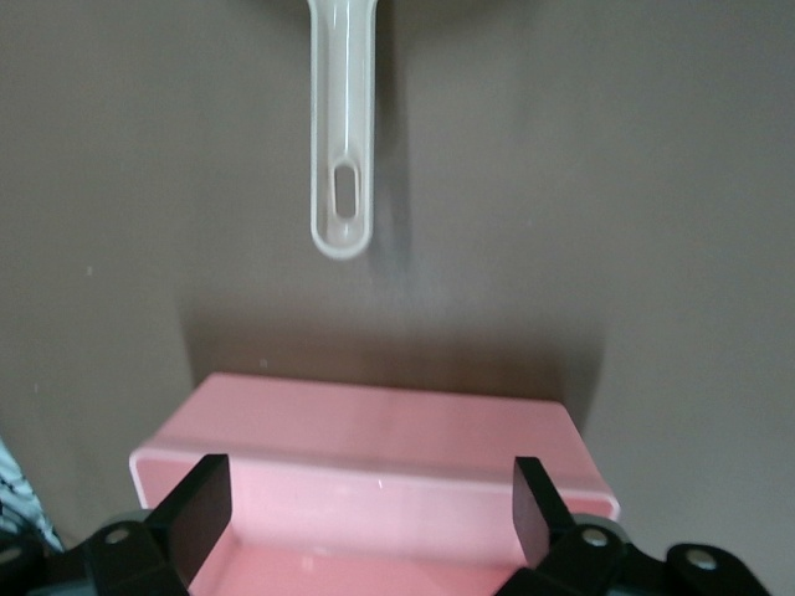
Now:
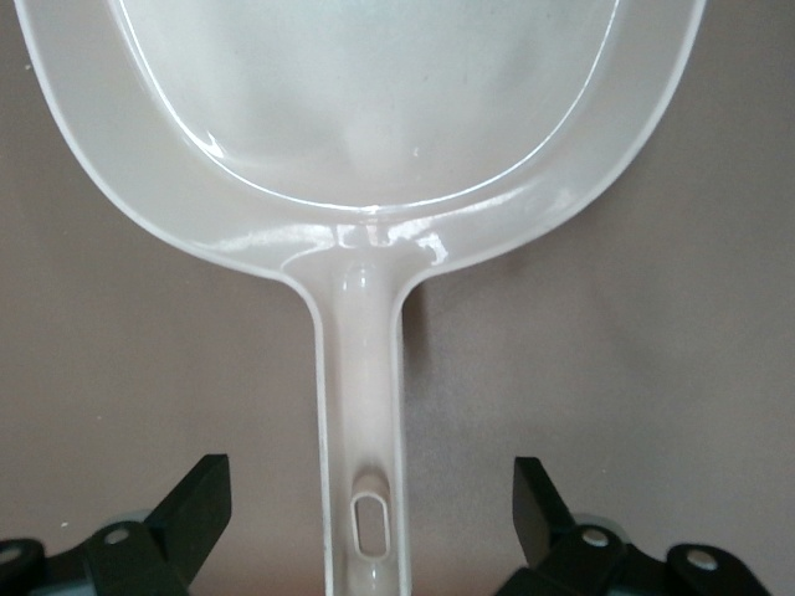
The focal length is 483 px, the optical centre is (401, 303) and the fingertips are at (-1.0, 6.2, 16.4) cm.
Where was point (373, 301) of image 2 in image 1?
[354, 5]
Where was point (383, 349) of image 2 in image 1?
[361, 41]
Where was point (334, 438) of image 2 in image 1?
[322, 122]
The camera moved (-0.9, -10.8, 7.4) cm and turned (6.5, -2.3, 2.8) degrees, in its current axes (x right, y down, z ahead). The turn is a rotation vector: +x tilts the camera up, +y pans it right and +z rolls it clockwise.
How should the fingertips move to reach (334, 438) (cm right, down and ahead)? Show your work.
Match in image 1: (322, 122)
Lens distortion: small
With the camera's turn undone = (322, 122) rotated by (-6.5, 2.3, -2.8) degrees = (337, 186)
Shift in y = 186 - 438 = -252 px
Pixels from centre = 186 - 303 = -117 px
Depth = (focal length · move down - pixels from centre · move ahead) / shift = (483 · (-10.8) - (-117) · 7.4) / (-252) = (-5216.4 - (-865.8)) / (-252) = -4350.6 / (-252) = 17.3 cm
Right of the camera = (x - centre x) · depth / focal length = (334 - 401) · 17.3 / 483 = -2.4 cm
Down from the camera = (y - centre y) · depth / focal length = (438 - 303) · 17.3 / 483 = 4.8 cm
Offset = (right, down, depth) - fingertips = (-2.4, 4.8, 17.3) - (-1.0, 6.2, 16.4) = (-1.4, -1.4, 0.9) cm
Between the fingers? maybe
